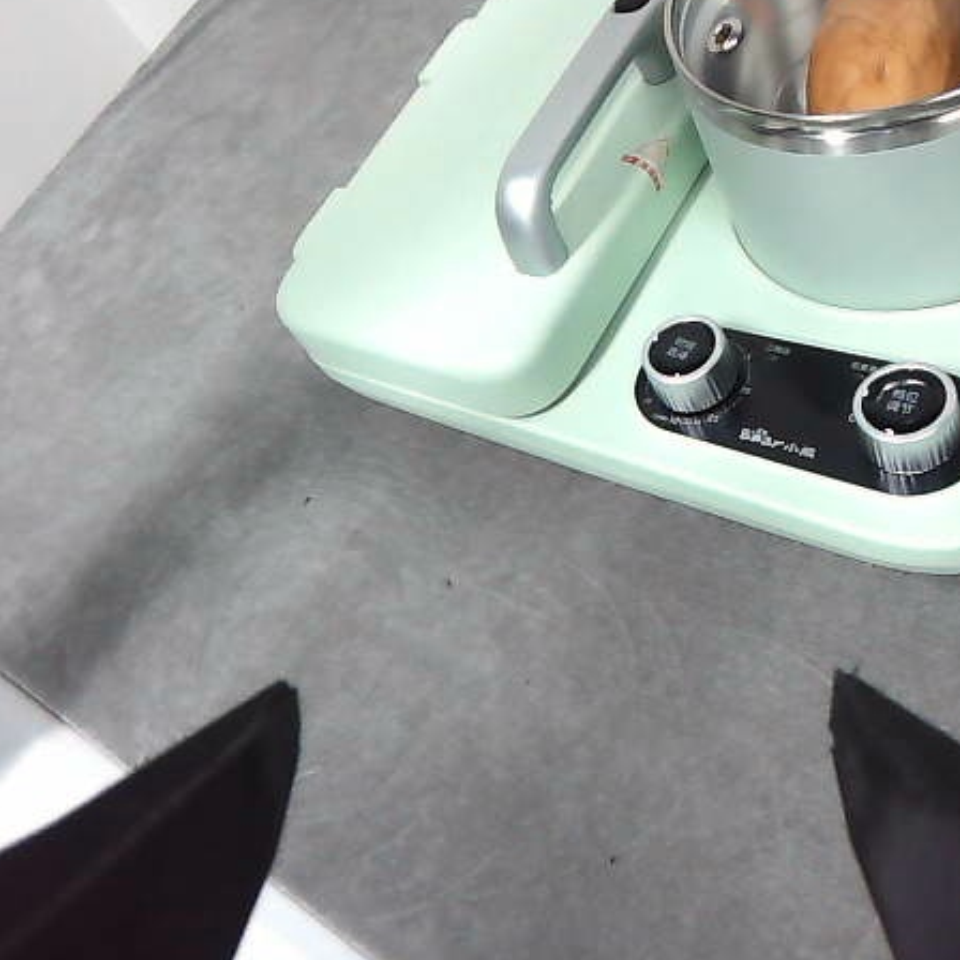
Measured from the fingertips in the gripper frame, the pot at <935, 202> lies 0.12 m to the right, 0.04 m up and 0.22 m forward.
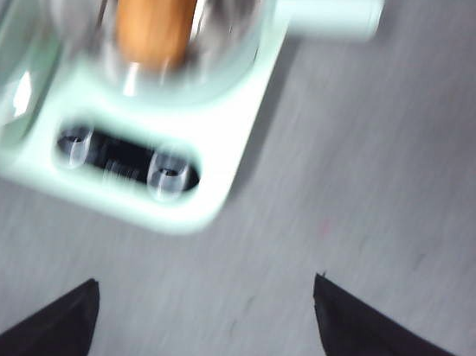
Measured from the fingertips in the gripper frame, the orange-brown potato at <153, 19> lies 0.04 m to the left, 0.09 m up and 0.20 m forward.
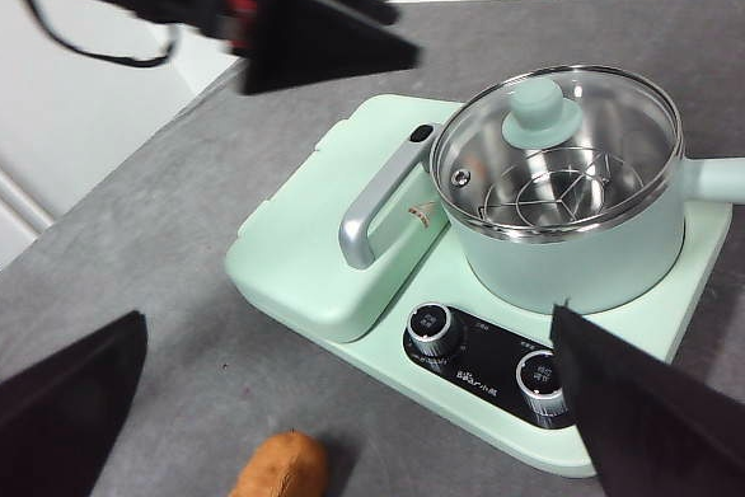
Measured from the fingertips in the gripper frame, the potato at <289, 464> lies 0.04 m to the left, 0.25 m down and 0.20 m forward.
